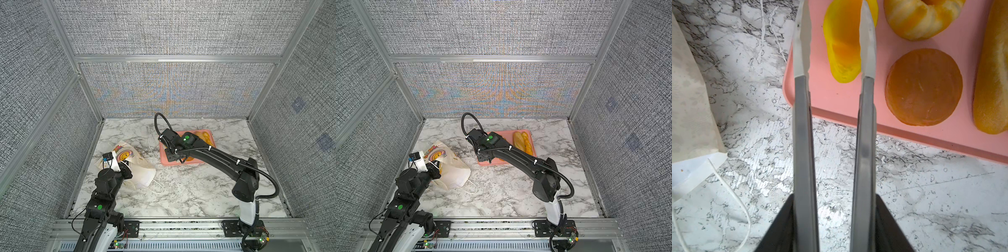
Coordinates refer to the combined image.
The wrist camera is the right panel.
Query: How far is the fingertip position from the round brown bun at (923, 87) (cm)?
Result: It's 16.9 cm.
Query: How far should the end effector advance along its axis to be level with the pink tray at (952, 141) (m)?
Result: 0.148 m ahead.
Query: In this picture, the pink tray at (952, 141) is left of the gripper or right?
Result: That's right.
